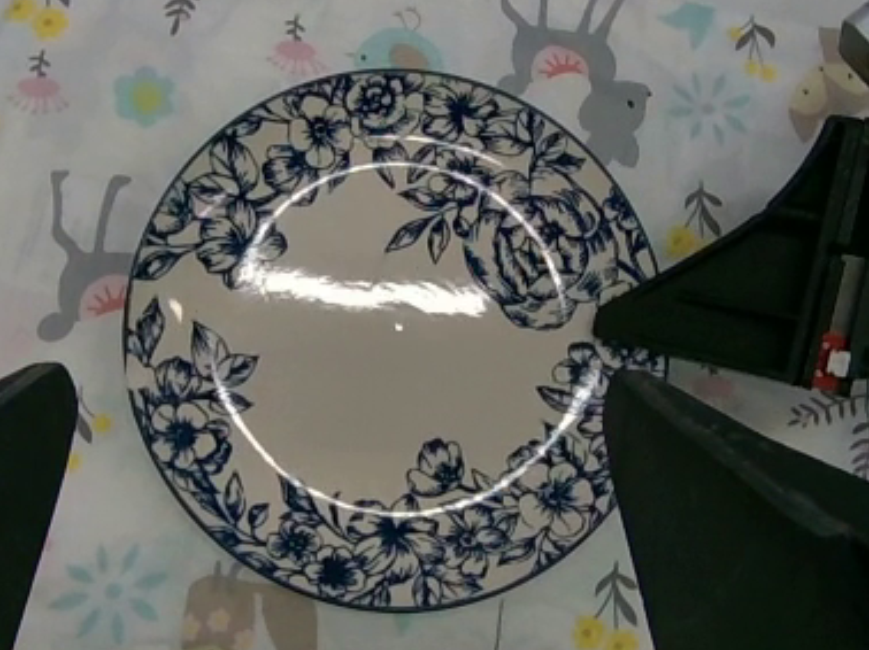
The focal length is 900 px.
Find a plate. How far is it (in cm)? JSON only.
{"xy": [368, 370], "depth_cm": 36.7}
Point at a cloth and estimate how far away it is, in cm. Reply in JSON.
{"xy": [47, 35], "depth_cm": 38.9}
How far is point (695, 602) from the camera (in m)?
0.109
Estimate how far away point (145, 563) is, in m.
0.346
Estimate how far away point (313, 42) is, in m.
0.400
